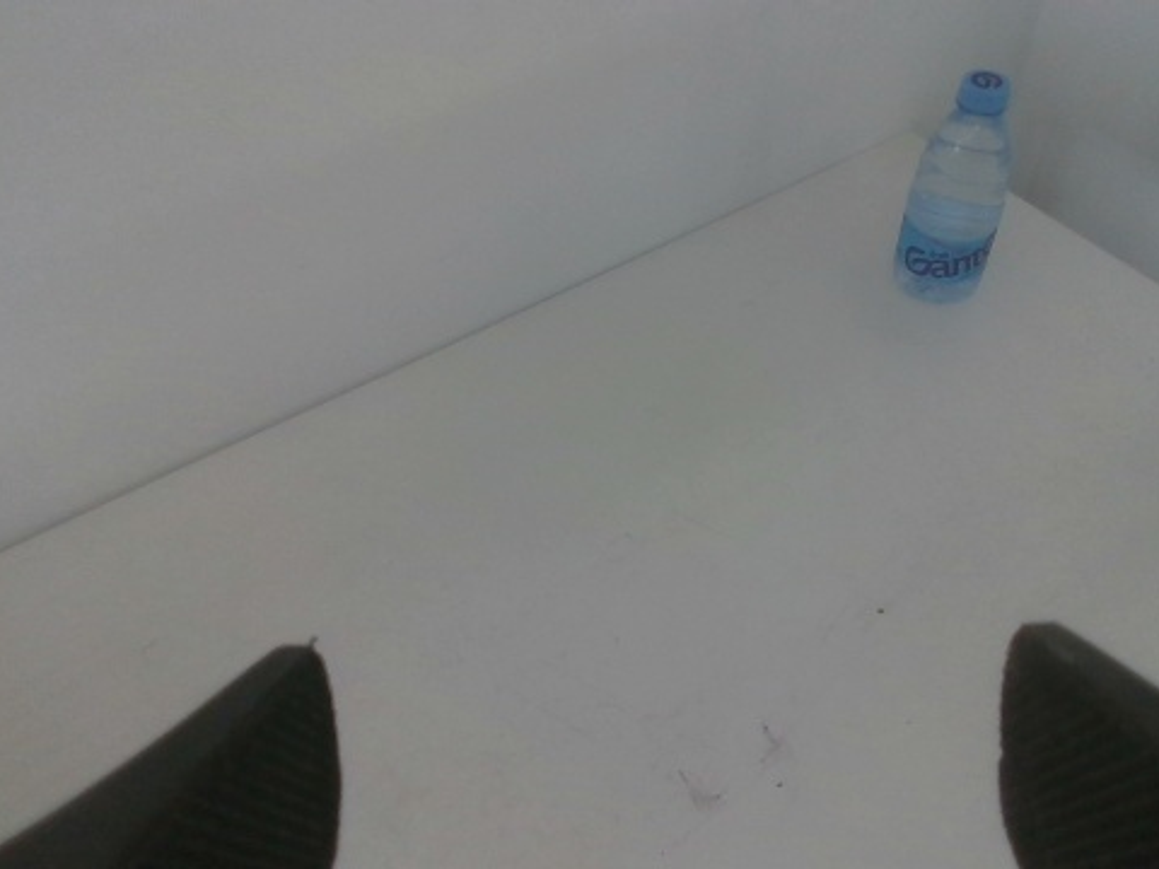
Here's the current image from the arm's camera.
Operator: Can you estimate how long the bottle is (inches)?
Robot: Approx. 6.5 inches.
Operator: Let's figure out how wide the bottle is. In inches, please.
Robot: Approx. 2.3 inches.
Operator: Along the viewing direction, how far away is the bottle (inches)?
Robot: Approx. 28.6 inches.
